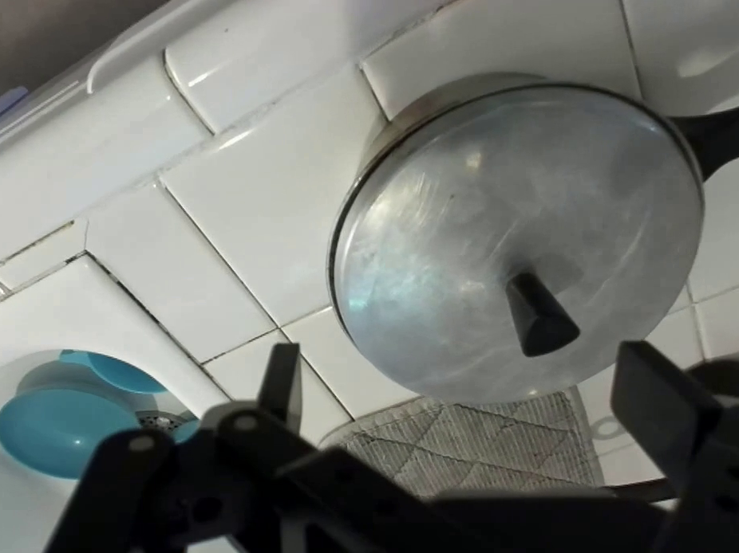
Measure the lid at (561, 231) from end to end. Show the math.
Physical size ~ 15.0 cm
Edge pixels: (332, 295), (699, 193)
Apparent size = sqrt((699 - 332)**2 + (295 - 193)**2) = 381 px
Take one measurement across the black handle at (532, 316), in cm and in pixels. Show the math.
Physical size ~ 1.9 cm
Edge pixels: (516, 329), (555, 299)
Apparent size = sqrt((555 - 516)**2 + (329 - 299)**2) = 49 px
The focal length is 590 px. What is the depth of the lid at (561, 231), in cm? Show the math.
Distance = focal length * physical size / apparent size = 590 * 15.0 / 381 = 23.2 cm
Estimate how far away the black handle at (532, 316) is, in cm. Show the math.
Distance = focal length * physical size / apparent size = 590 * 1.9 / 49 = 22.9 cm
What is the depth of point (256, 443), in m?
0.108
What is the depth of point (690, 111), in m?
0.280
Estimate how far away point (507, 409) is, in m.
0.377
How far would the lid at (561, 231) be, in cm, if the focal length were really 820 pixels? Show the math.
Distance = focal length * physical size / apparent size = 820 * 15.0 / 381 = 32.3 cm
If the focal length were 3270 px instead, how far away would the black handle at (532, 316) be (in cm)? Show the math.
Distance = focal length * physical size / apparent size = 3270 * 1.9 / 49 = 126.8 cm
